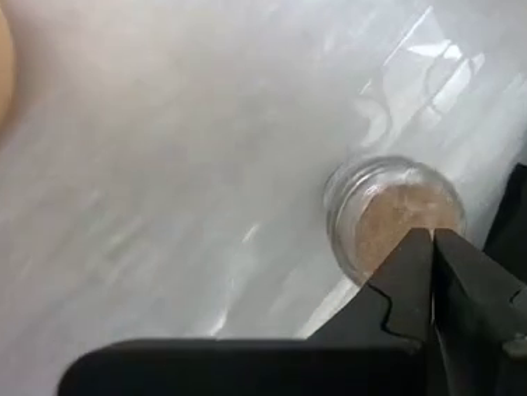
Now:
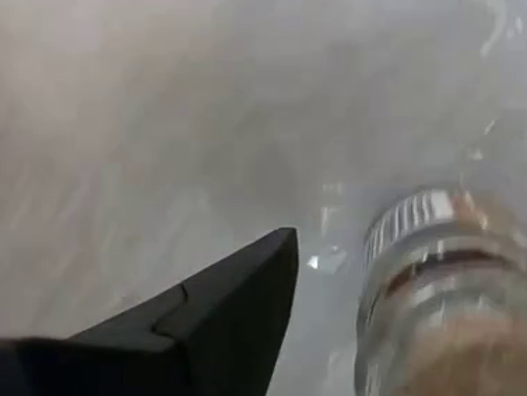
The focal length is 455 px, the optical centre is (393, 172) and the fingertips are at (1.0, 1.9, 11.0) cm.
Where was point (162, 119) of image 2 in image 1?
[193, 102]
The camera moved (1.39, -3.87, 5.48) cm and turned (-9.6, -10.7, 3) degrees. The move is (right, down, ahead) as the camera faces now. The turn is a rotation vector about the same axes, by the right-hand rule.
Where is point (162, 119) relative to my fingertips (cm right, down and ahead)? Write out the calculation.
Match in image 1: (193, 102)
Lens distortion: small
Without the rotation = (193, 102) rotated by (9.6, 10.7, -3) degrees = (277, 36)
Disparity in x = 277 - 162 = 115 px
Pixels from centre = 277 - 393 = -116 px
Depth = (focal length * move right - pixels from centre * move ahead) / disparity = (455 * 1.39 - (-116) * 5.48) / 115 = (632.45 - (-635.68)) / 115 = 1268.13 / 115 = 11.0 cm
Right of the camera = (x - centre x) * depth / focal length = (162 - 393) * 11.0 / 455 = -5.6 cm
Down from the camera = (y - centre y) * depth / focal length = (119 - 172) * 11.0 / 455 = -1.3 cm
From the fingertips = (right, down, depth) - fingertips = (-5.6, -1.3, 11.0) - (1.0, 1.9, 11.0) = (-6.6, -3.2, 0.0) cm
Between the fingers? no
